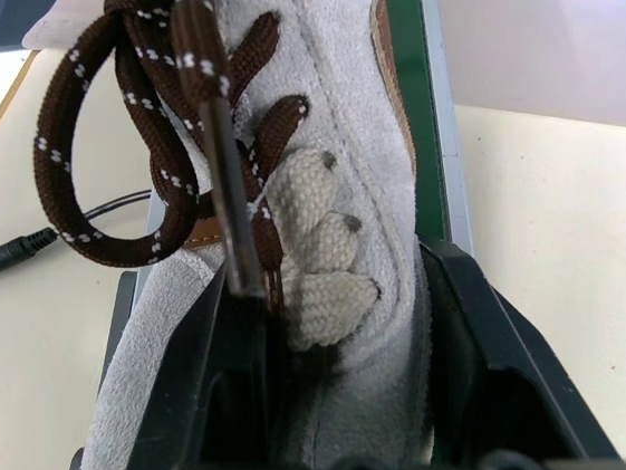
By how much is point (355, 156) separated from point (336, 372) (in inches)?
1.36

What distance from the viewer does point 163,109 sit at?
0.223 ft

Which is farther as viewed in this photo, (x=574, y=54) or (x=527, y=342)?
(x=574, y=54)

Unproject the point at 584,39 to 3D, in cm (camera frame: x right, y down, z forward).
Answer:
(14.1, -10.2, 22.8)

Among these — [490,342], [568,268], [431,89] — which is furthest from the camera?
[568,268]

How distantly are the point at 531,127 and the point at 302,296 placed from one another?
0.187m

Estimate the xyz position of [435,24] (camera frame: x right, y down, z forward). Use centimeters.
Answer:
(3.7, -6.5, 13.4)

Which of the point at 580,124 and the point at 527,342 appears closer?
the point at 527,342

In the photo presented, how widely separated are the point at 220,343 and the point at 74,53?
0.153ft

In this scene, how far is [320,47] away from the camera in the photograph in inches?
2.81

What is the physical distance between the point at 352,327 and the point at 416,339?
0.011 metres

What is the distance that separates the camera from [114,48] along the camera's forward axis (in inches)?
2.59

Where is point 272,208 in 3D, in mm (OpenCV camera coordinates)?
(-7, -4, 70)

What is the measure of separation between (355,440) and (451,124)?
0.089 meters

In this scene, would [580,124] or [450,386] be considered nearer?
[450,386]

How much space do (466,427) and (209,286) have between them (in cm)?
4.5

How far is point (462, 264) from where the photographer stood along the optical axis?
0.248 ft

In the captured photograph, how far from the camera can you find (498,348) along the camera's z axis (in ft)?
0.203

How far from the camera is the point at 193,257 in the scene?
0.278ft

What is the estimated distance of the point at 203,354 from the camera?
6.2 centimetres

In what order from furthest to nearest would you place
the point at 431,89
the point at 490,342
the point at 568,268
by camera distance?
1. the point at 568,268
2. the point at 431,89
3. the point at 490,342

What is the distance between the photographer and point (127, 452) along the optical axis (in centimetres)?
7.3

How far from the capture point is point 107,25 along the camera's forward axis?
0.063 meters
